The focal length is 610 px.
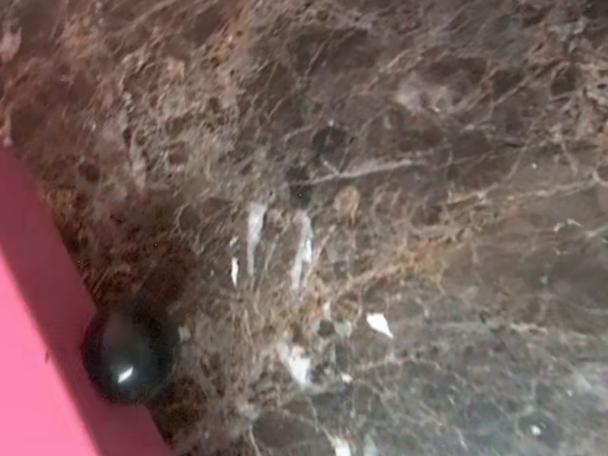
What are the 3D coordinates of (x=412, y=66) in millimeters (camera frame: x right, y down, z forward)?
(31, -46, 188)

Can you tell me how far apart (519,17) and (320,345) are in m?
0.109

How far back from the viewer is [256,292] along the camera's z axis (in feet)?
0.695

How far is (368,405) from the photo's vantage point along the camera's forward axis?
8.10 inches

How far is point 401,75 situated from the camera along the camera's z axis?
0.189 meters

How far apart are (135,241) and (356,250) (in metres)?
0.082

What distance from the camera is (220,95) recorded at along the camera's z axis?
20.6cm

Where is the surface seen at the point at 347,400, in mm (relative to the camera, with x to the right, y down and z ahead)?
(11, 50, 207)

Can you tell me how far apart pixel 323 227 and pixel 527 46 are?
2.98 inches

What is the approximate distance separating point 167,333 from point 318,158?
2.76 inches

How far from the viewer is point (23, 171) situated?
0.202m

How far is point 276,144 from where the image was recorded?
20.3 cm

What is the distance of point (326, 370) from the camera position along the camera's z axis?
0.208m

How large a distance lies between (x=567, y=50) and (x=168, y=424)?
0.173m

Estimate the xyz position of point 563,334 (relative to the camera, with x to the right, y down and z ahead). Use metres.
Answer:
(0.067, 0.025, 0.187)

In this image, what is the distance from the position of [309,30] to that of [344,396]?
0.360 ft

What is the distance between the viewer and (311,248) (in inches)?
8.04

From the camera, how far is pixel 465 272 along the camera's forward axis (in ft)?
0.629
